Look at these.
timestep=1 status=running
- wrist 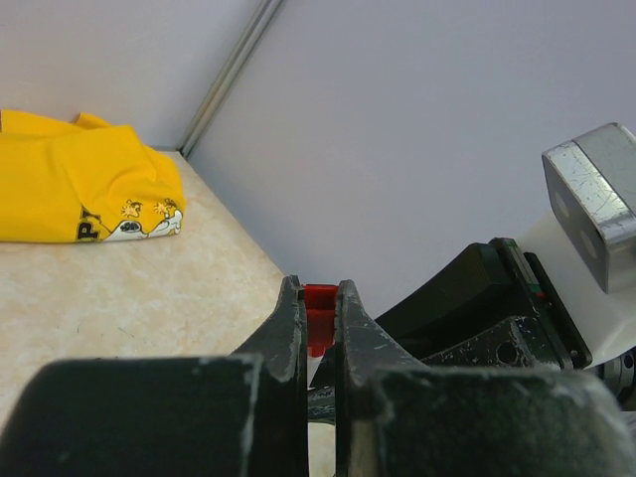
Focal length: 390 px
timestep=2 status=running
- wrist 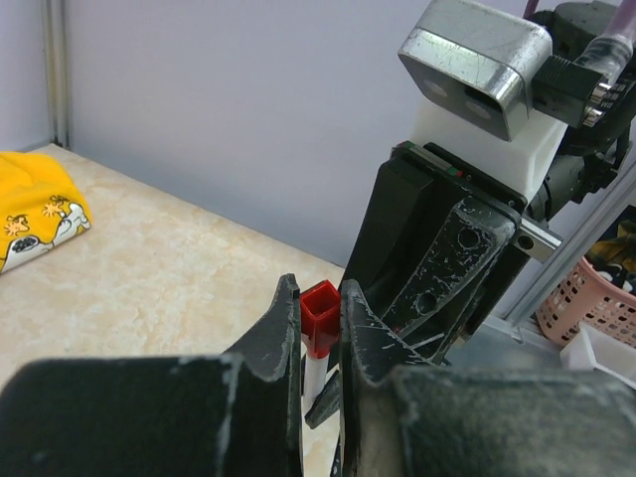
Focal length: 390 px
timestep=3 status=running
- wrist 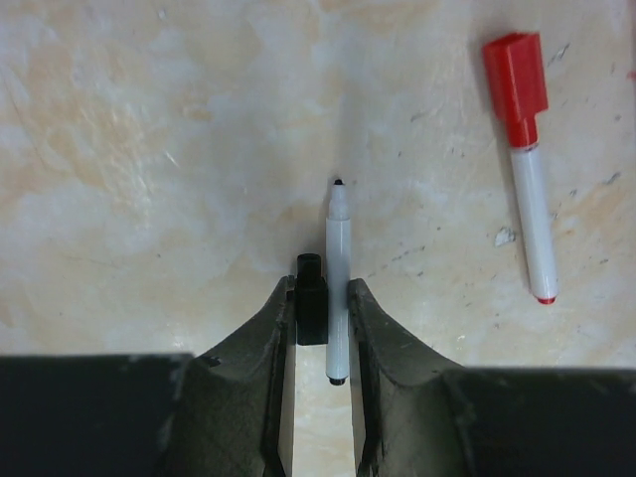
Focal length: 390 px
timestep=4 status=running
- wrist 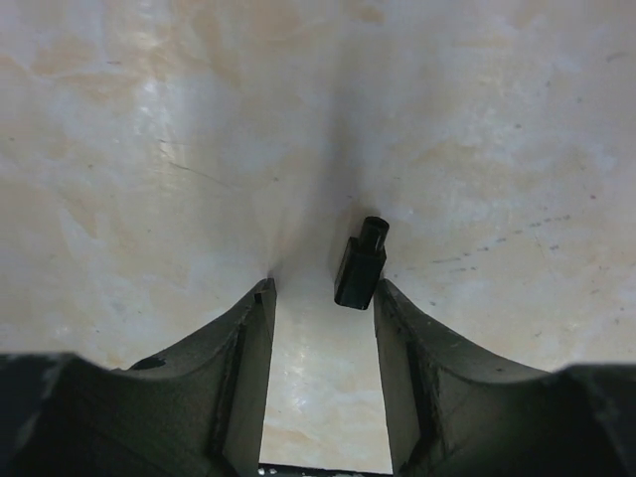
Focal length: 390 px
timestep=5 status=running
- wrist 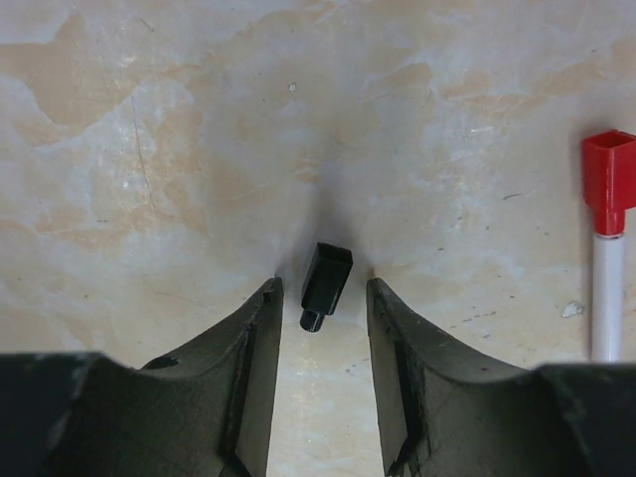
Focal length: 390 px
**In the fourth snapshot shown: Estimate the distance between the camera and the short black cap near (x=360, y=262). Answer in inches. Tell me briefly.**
Estimated at 5.4 in.

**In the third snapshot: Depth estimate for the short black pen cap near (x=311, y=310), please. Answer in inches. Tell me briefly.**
5.5 in, roughly.

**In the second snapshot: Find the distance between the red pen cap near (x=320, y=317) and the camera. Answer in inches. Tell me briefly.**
Roughly 4.8 in from the viewpoint.

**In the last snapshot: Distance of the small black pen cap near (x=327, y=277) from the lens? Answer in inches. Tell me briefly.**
About 5.6 in.

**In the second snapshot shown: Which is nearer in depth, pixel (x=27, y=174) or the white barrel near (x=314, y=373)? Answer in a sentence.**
The white barrel near (x=314, y=373) is closest.

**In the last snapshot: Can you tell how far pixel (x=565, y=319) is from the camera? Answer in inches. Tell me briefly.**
6.3 in.

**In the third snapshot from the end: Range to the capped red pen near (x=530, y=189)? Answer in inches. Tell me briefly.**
Roughly 5.4 in from the viewpoint.

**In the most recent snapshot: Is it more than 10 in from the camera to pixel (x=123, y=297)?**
No.

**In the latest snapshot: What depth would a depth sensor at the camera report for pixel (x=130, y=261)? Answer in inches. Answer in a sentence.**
It's 5.8 in away.

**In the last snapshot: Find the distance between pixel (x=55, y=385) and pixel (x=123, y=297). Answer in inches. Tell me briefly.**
Roughly 5.3 in.

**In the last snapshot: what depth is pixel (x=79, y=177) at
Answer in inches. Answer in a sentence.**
It's 5.2 in away.

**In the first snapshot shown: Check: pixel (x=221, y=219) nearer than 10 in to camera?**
No.

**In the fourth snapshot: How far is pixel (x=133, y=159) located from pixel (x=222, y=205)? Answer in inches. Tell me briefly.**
Approximately 1.3 in.

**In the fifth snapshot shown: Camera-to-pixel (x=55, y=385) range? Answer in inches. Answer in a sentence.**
The camera is 1.3 in from pixel (x=55, y=385).

